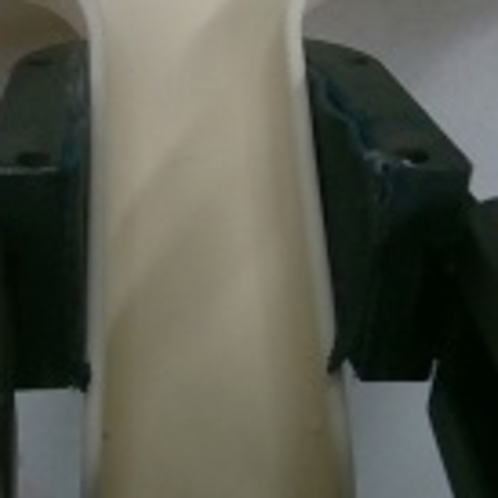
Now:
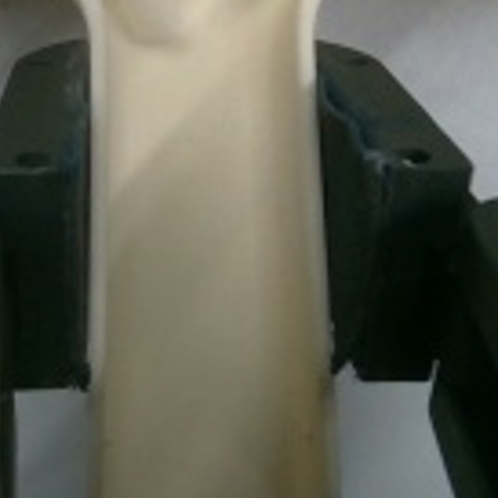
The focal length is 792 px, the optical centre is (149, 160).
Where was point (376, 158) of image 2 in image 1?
on the gripper
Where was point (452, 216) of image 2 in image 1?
on the gripper
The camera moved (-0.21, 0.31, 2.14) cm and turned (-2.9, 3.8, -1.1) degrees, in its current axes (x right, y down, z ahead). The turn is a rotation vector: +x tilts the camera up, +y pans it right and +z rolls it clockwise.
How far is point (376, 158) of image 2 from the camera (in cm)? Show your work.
In image 1: it moves with the camera, so can't triangulate
Depth by eye ≈ 7.1 cm
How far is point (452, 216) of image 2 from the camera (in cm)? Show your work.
In image 1: it moves with the camera, so can't triangulate
Depth by eye ≈ 7.0 cm
